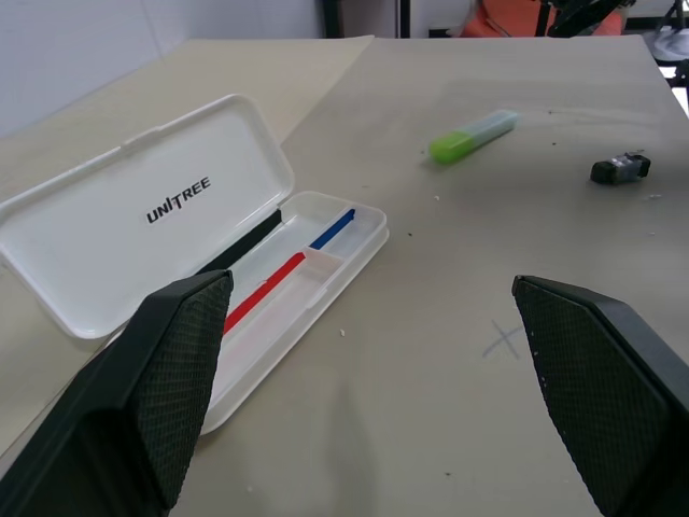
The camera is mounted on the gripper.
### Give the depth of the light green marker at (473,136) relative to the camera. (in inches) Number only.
15.7

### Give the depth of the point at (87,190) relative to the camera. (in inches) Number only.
8.9

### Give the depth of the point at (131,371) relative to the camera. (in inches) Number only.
2.4

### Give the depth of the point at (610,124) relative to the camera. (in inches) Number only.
16.5

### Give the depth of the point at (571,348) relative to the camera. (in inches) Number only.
3.1

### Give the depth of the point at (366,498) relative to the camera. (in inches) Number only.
6.9

